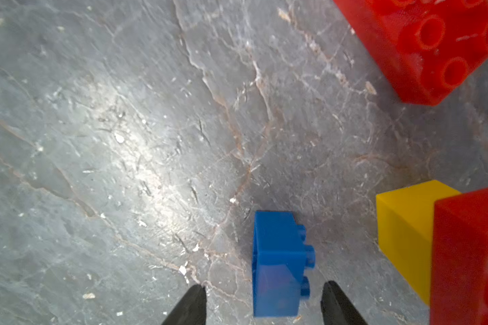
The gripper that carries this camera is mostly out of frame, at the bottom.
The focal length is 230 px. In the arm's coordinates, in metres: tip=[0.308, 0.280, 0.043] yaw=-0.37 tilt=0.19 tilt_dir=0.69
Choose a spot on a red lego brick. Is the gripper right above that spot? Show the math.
Red lego brick: pixel (431, 27)
Where the gripper would land: (264, 301)
Offset right in the image ≈ 0.056 m
Offset up in the image ≈ 0.098 m
Image right, in the arm's axes = (cos(yaw), sin(yaw)) = (cos(-0.37), sin(-0.37)) = (0.932, -0.362)
Image up, in the arm's axes = (-sin(yaw), cos(yaw)) = (0.362, 0.932)
Move = offset right · image right + offset up · image up = 0.056 · (0.932, -0.362) + 0.098 · (0.362, 0.932) = (0.088, 0.071) m
Target = tip + move = (0.308, 0.280) + (0.088, 0.071) = (0.396, 0.351) m
Distance to move = √(0.088² + 0.071²) = 0.113 m
Lined up (within 0.02 m)? 0.113 ≥ 0.02, so no
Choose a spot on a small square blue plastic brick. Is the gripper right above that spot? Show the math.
Small square blue plastic brick: pixel (282, 256)
Where the gripper would land: (264, 301)
Offset right in the image ≈ 0.007 m
Offset up in the image ≈ 0.021 m
Image right, in the arm's axes = (cos(yaw), sin(yaw)) = (cos(-0.37), sin(-0.37)) = (0.932, -0.362)
Image up, in the arm's axes = (-sin(yaw), cos(yaw)) = (0.362, 0.932)
Move = offset right · image right + offset up · image up = 0.007 · (0.932, -0.362) + 0.021 · (0.362, 0.932) = (0.014, 0.017) m
Target = tip + move = (0.308, 0.280) + (0.014, 0.017) = (0.322, 0.297) m
Distance to move = √(0.014² + 0.017²) = 0.022 m
Lined up (within 0.02 m)? 0.022 ≥ 0.02, so no
